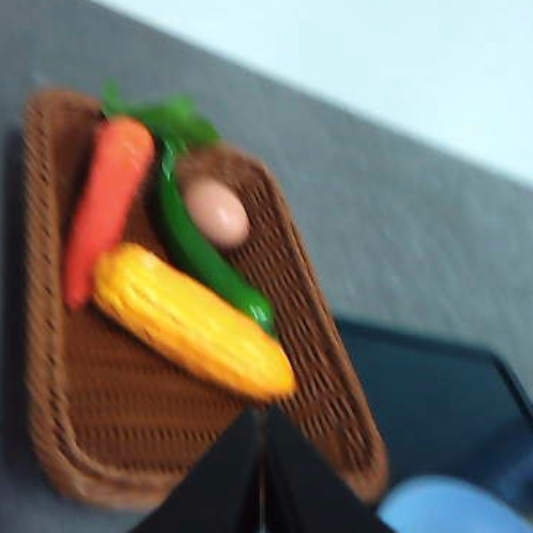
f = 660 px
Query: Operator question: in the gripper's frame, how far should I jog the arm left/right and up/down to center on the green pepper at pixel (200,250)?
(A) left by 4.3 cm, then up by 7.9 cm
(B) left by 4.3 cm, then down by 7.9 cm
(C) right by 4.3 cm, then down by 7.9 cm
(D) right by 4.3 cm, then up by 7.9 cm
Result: B
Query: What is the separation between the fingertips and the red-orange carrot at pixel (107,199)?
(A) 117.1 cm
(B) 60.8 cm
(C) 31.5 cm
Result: C
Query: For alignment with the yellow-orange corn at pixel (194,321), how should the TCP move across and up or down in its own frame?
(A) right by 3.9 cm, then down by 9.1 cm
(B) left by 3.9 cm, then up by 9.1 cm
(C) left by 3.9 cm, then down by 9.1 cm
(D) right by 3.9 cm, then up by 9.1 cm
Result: C
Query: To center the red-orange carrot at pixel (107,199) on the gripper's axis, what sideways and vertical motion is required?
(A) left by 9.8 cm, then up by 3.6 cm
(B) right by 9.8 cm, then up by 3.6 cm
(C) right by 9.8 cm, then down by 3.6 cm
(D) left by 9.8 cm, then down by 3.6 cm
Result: D
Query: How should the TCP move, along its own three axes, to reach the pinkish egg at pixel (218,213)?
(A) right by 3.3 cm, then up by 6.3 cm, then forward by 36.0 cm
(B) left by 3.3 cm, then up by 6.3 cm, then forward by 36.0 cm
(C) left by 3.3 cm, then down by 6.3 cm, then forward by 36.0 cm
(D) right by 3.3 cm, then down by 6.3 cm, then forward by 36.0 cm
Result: C
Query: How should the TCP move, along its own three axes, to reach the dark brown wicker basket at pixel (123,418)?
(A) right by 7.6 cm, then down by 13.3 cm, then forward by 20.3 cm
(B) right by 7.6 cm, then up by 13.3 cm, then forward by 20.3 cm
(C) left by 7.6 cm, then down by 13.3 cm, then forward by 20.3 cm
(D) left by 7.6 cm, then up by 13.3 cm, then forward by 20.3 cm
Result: C
